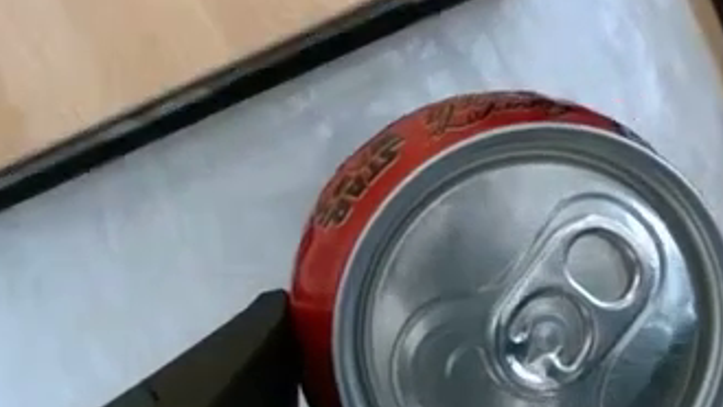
> what is distance of pixel (421, 230) to the camera
Tell me briefly.
83 mm or so.
> distance from pixel (64, 311) to pixel (675, 119)? Answer in a sentence.
The distance is about 197 mm.
> For this photo, is pixel (675, 119) or pixel (342, 397) closer to the camera? Answer in a sentence.
It looks like pixel (342, 397) is nearer.
> What's the z-distance of pixel (594, 189) from the camera? Tell me briefly.
Close to 81 mm.
> Not the pixel distance, the real one: how far is pixel (342, 397) from pixel (421, 230)? Tell me briefly.
approx 21 mm
> Along the camera's viewing axis, how much farther is pixel (185, 235) than pixel (421, 191)? Tell me briefly.
Approximately 138 mm.
> In the actual world, pixel (185, 235) is how far from pixel (421, 191)? Tell me briefly.
151 mm
> Looking at this photo, what's the depth of pixel (64, 311)? Tell me briefly.
Somewhere near 222 mm.
